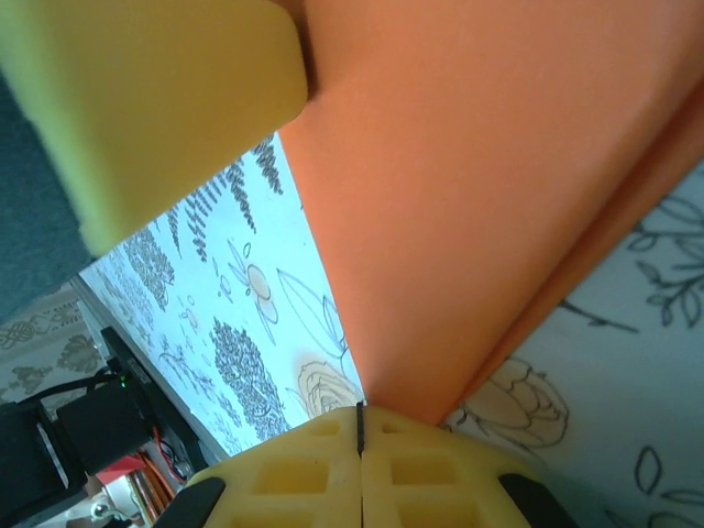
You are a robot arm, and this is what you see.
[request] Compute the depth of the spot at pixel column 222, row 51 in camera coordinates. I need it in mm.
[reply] Roughly 55mm from the viewpoint.
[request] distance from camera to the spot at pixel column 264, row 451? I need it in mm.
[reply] Close to 70mm.
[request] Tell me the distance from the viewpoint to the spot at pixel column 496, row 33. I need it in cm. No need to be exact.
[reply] Approximately 5cm.
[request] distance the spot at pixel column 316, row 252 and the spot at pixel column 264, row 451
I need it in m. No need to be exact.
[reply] approx 0.04m
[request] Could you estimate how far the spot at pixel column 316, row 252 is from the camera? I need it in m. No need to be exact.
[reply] Maybe 0.09m.
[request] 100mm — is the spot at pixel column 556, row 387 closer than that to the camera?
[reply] yes
